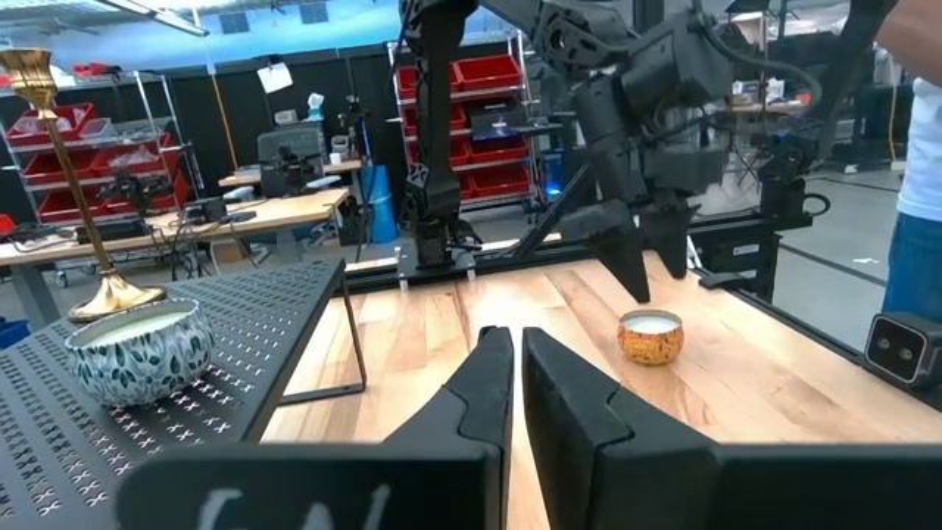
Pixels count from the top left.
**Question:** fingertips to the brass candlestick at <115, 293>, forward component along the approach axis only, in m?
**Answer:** Looks like 0.250 m.

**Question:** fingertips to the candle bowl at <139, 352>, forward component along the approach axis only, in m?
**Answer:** Looks like 0.096 m.

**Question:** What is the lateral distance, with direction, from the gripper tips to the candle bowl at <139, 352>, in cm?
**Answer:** 16.7 cm left.

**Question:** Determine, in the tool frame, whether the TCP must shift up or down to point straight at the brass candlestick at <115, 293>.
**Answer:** Go down.

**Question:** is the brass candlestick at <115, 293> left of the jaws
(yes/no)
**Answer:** yes

